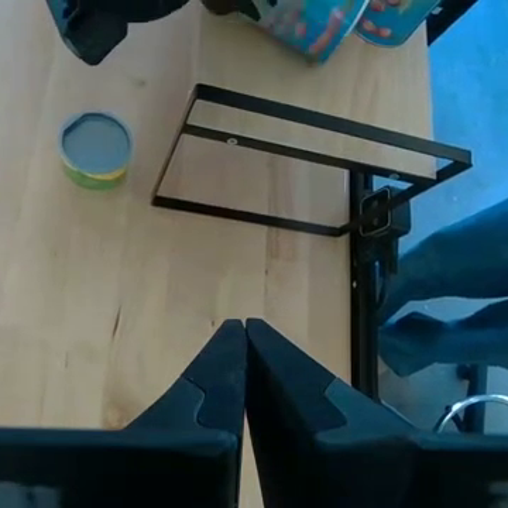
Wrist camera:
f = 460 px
For my lab report, what is the width of the green-yellow can? Give it in cm. Digits only.
=> 6.3
What's the range from the camera to the green-yellow can? Give it in cm. Digits only.
=> 41.8
